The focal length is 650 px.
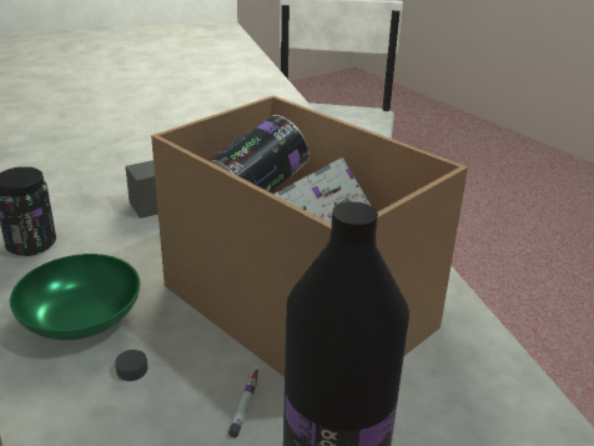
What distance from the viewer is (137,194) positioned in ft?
3.266

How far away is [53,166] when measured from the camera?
116.5 cm

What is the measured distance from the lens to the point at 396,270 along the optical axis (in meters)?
0.677

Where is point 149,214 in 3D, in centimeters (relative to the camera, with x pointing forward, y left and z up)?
(102.3, 23.5, 1.4)

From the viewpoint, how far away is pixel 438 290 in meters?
0.773

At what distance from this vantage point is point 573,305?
86.38 inches

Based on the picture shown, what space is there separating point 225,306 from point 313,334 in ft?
1.132

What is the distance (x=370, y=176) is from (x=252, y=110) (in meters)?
0.182

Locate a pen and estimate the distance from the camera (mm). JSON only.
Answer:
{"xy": [243, 405], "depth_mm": 686}

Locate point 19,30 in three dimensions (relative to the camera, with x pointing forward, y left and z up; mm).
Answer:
(1945, 858, 594)

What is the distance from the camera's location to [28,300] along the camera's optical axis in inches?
31.65

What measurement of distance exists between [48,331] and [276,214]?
30.5cm

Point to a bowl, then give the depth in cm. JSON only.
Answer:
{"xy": [75, 296], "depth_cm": 83.9}

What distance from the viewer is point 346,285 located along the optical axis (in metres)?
0.437

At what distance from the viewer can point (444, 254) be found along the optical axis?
747 millimetres

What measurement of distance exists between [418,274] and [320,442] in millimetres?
277
